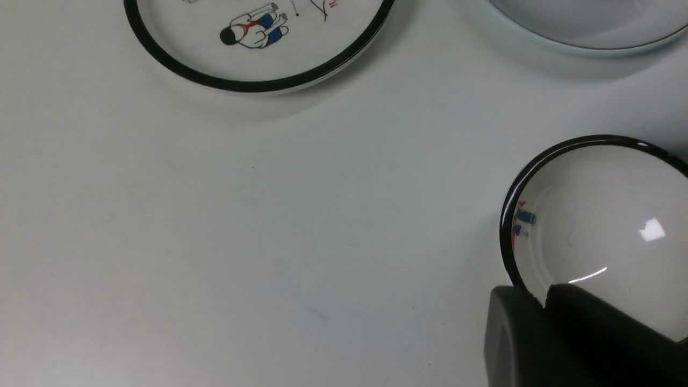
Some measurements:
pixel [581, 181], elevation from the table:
22 millimetres
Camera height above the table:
291 millimetres
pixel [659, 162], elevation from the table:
49 millimetres
